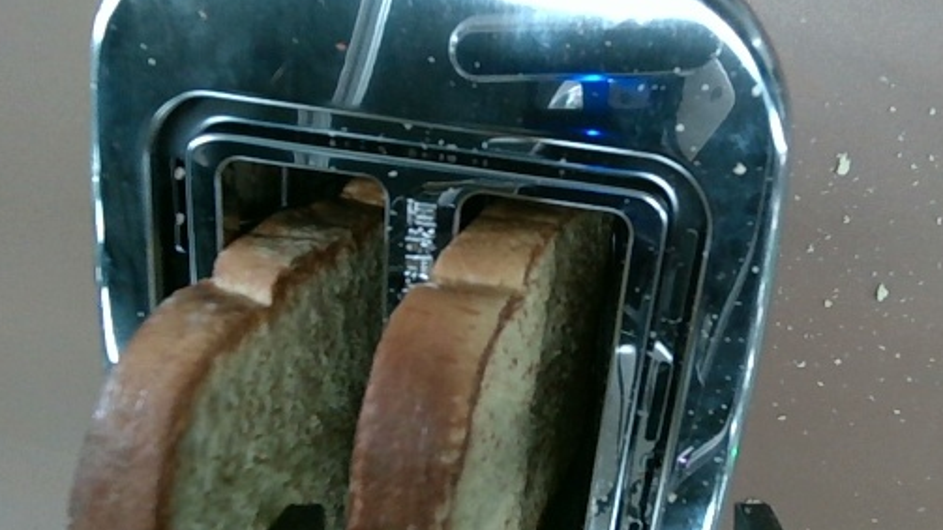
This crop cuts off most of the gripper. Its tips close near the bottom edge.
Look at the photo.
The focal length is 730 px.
**What tool-frame translation puts the tip on the slice at (225, 416) (mm)? Just the number. Count right and down and forward as positive.**
[-56, -32, -24]

